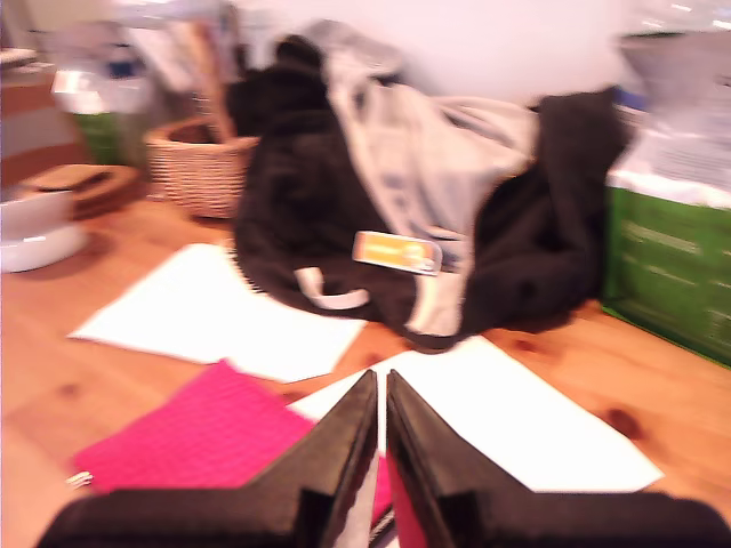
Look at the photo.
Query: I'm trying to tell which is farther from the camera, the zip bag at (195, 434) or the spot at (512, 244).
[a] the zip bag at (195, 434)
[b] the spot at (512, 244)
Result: b
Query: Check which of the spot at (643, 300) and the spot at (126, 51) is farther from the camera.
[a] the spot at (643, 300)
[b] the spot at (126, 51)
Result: b
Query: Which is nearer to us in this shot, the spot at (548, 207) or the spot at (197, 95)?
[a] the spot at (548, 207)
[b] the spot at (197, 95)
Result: a
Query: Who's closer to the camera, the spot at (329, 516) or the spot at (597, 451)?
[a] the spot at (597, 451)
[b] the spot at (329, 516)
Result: b
